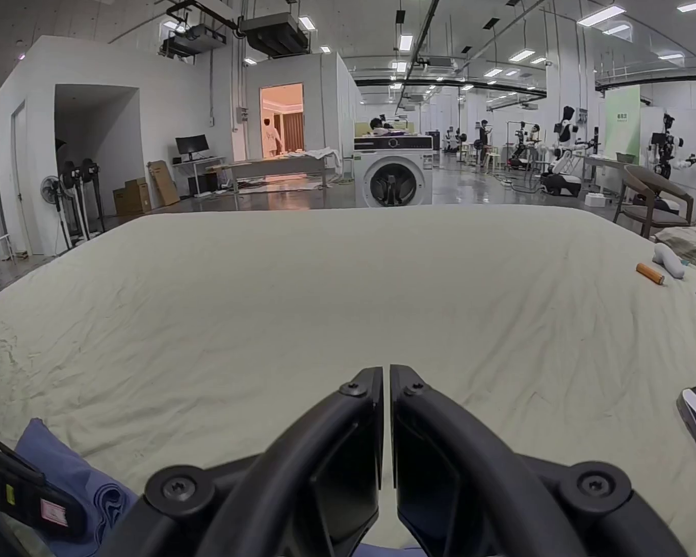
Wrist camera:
<question>How far away does pixel (473, 81) sit from the point where this was shot?
(a) 6.18 m (b) 3.58 m</question>
<answer>(a)</answer>
<question>From the camera's point of view, is pixel (230, 71) or pixel (466, 124) farther away?
(a) pixel (466, 124) (b) pixel (230, 71)</question>
<answer>(a)</answer>
<question>How much more depth does pixel (414, 179) have than pixel (320, 357)?
(a) 0.51 m (b) 1.71 m (c) 3.14 m (d) 0.93 m</question>
<answer>(b)</answer>
<question>Is pixel (213, 375) farther from the camera than pixel (149, 211), or is it the other way around?
(a) pixel (213, 375) (b) pixel (149, 211)</question>
<answer>(b)</answer>
<question>How far apart, point to point, are pixel (213, 375) and pixel (473, 81)?
(a) 8.78 m (b) 4.96 m (c) 1.58 m (d) 2.80 m</question>
<answer>(a)</answer>
